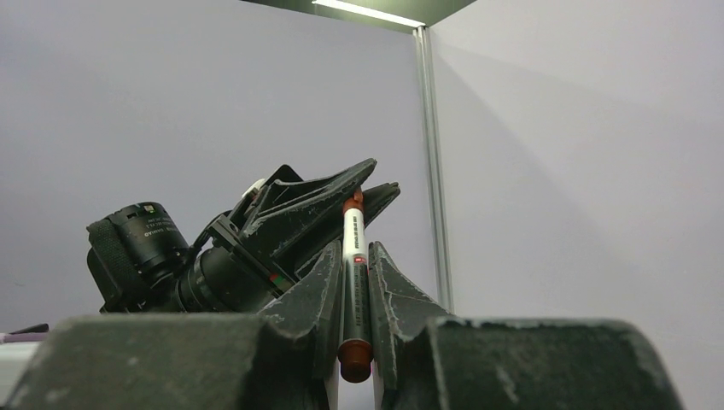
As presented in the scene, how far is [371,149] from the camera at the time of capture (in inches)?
34.37

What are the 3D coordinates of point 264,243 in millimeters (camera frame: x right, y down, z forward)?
(-52, 21, 202)

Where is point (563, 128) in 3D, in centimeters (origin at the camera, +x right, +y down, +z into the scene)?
(39.0, -14.9, 70.2)

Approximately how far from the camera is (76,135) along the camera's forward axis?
580 mm

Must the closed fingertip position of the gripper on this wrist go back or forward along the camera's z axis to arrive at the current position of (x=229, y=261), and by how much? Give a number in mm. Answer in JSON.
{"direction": "forward", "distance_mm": 83}

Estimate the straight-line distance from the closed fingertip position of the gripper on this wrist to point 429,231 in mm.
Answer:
852

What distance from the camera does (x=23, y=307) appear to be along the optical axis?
54.4 centimetres

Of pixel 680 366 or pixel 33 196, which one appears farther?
pixel 680 366

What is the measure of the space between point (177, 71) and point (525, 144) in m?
0.69

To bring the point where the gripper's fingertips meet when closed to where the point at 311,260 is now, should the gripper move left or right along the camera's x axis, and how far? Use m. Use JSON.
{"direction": "left", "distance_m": 0.027}

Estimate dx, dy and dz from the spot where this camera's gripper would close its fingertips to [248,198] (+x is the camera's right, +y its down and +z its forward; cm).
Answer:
(-7.9, -2.2, 11.8)

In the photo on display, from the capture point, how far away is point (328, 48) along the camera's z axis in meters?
0.81

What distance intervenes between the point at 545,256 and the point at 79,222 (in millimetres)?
854

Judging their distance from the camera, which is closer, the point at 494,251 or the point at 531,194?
the point at 531,194

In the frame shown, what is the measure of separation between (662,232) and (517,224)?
0.26 meters

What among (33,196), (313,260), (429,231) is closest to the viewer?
(313,260)

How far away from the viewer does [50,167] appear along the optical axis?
1.847ft

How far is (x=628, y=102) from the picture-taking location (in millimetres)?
611

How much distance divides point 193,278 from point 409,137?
2.509ft

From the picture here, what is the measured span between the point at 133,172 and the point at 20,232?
0.17 meters

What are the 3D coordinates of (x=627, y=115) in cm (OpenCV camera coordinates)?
(44.8, -15.2, 61.4)

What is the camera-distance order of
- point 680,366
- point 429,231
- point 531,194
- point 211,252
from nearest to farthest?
point 211,252 → point 680,366 → point 531,194 → point 429,231

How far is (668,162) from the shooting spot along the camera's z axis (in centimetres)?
57.7

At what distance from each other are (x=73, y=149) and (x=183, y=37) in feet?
0.88

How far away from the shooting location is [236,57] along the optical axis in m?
0.71

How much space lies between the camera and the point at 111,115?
603 millimetres

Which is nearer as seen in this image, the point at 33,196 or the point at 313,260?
the point at 313,260
